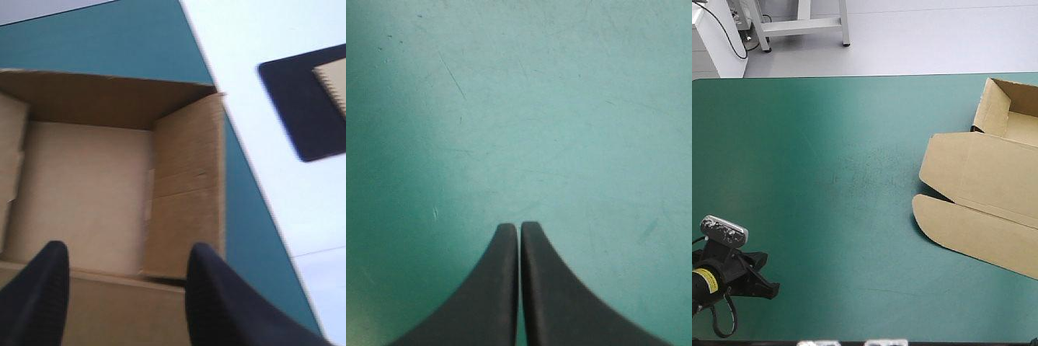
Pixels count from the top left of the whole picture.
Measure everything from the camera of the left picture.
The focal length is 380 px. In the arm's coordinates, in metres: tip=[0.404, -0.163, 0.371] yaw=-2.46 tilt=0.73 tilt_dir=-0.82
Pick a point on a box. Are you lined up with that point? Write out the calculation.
Box: at (86, 194)
Going straight down, the gripper lands at: (140, 302)
Offset right in the picture ≈ -0.063 m
Offset up in the picture ≈ 0.118 m
Picture right, in the arm's axes = (cos(yaw), sin(yaw)) = (cos(-2.46), sin(-2.46)) = (-0.777, -0.630)
Picture up, in the arm's axes = (-sin(yaw), cos(yaw)) = (0.630, -0.777)
Move = offset right × picture right + offset up × picture up = -0.063 × (-0.777, -0.630) + 0.118 × (0.630, -0.777) = (0.123, -0.052) m
Target = tip + move = (0.404, -0.163) + (0.123, -0.052) = (0.527, -0.215) m
Distance to move = √(0.123² + (-0.052)²) = 0.134 m
Lined up (within 0.02 m)? 0.134 ≥ 0.02, so no
